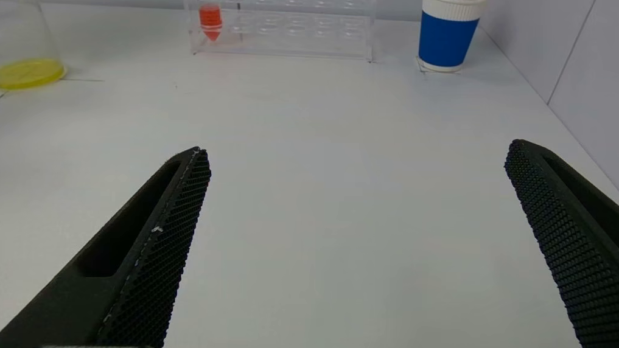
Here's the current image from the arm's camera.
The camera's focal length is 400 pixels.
Find the true width of the blue paper cup. Measure in millimetres. Around 62 mm.
